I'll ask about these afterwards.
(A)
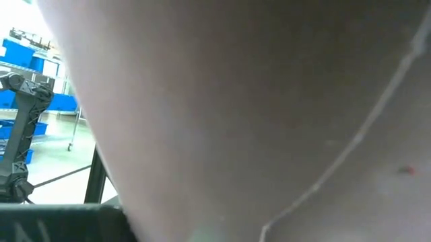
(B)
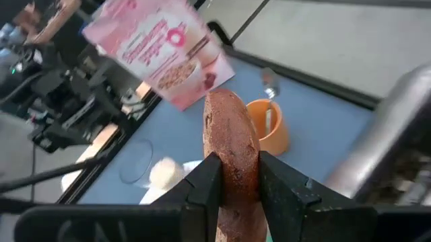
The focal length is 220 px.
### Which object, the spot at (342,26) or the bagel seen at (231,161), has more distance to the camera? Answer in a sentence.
Between the spot at (342,26) and the bagel seen at (231,161), the one lying at greater depth is the spot at (342,26).

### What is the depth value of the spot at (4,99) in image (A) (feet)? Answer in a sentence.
Looking through the camera, the spot at (4,99) in image (A) is about 7.9 feet away.

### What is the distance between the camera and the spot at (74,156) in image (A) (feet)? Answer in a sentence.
The range from the camera to the spot at (74,156) in image (A) is 11.8 feet.

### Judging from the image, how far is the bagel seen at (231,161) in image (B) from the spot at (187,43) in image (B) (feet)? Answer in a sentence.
The actual distance between the bagel seen at (231,161) in image (B) and the spot at (187,43) in image (B) is close to 1.5 feet.

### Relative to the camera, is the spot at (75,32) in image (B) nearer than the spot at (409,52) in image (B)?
No.

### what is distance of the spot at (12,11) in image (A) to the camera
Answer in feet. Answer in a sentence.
Measured from the camera, the spot at (12,11) in image (A) is 9.2 feet away.

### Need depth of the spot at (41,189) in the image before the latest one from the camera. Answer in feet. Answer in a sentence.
The depth of the spot at (41,189) in the image before the latest one is 8.4 feet.

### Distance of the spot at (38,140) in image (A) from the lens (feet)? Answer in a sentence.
The spot at (38,140) in image (A) sits 12.3 feet from the camera.

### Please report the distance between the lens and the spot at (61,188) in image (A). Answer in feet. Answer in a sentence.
Measured from the camera, the spot at (61,188) in image (A) is 8.8 feet away.

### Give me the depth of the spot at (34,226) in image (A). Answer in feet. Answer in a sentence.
The distance between the camera and the spot at (34,226) in image (A) comes out to 0.1 feet.

